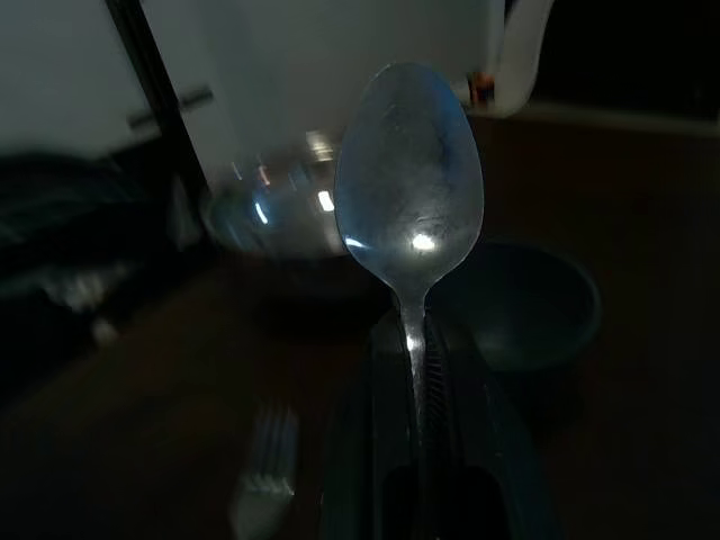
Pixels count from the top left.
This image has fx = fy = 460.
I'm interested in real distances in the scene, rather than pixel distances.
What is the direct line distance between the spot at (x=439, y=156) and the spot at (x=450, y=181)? 0.7cm.
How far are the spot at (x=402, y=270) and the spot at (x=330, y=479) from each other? 6.2cm.
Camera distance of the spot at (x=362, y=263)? 12.3cm.
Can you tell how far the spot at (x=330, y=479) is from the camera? 6.6cm.
